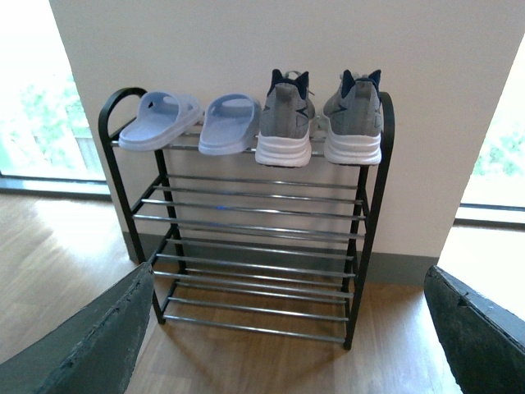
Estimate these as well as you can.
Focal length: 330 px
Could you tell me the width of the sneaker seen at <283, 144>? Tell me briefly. The sneaker seen at <283, 144> has a width of 76 millimetres.
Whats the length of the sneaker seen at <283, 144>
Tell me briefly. The object referred to as the sneaker seen at <283, 144> is roughly 128 millimetres long.
